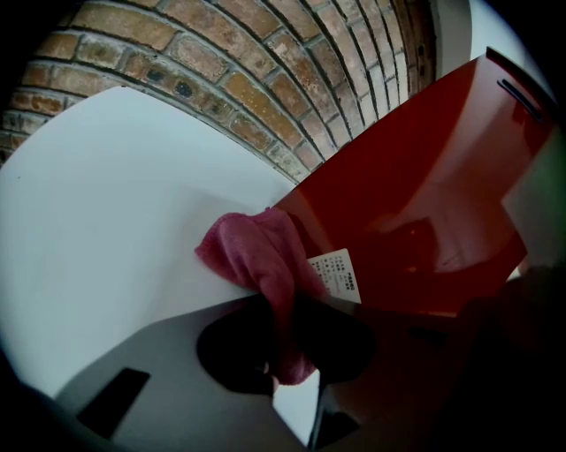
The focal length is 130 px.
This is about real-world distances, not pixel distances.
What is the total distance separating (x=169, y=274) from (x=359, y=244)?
0.140 meters

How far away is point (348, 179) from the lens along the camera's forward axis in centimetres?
10.8

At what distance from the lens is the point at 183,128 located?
0.507ft

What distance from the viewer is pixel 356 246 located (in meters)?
0.097

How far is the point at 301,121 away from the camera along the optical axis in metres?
0.276

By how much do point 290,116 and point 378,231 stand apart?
0.318 metres

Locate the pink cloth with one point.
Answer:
(257, 257)

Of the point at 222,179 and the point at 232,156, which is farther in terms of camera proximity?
the point at 232,156

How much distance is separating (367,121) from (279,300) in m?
0.526

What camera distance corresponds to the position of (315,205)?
125mm

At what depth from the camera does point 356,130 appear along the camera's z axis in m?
0.334

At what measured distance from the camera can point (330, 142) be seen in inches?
14.00

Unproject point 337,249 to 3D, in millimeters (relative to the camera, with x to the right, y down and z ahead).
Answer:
(48, 19, 106)

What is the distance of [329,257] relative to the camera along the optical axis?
0.108 metres

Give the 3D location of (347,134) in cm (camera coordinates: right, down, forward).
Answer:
(21.0, -29.2, 34.3)

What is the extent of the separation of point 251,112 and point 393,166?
0.283 meters

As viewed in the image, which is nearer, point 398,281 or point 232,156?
point 398,281

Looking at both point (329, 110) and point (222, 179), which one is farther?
point (329, 110)
